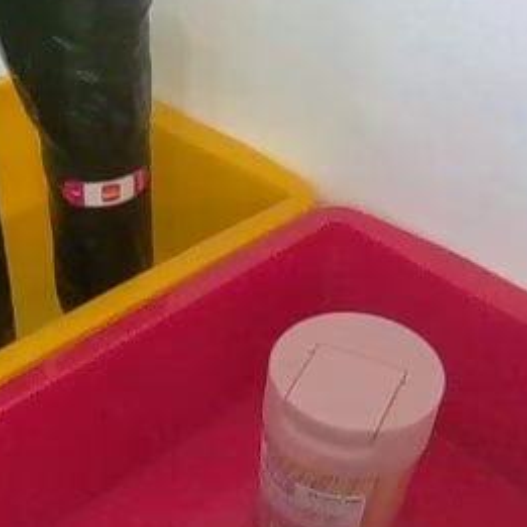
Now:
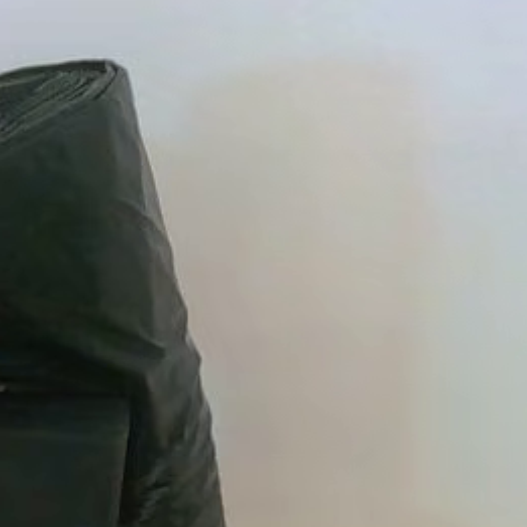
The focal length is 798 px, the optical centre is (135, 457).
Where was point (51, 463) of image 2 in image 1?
moved
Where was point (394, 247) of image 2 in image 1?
out of view
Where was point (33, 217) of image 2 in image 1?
moved
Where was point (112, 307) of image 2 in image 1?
moved
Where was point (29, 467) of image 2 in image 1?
moved
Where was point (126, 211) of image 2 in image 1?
moved
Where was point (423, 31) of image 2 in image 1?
out of view
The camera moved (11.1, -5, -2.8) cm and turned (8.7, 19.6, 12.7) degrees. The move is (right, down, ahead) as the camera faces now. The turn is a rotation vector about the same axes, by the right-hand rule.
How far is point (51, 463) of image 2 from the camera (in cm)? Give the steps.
Same point in image 1: it moved, so can't triangulate
Estimated depth ≈ 8.9 cm
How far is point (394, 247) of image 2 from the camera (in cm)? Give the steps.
Same point in image 1: out of view, so can't triangulate
Estimated depth ≈ 18.3 cm
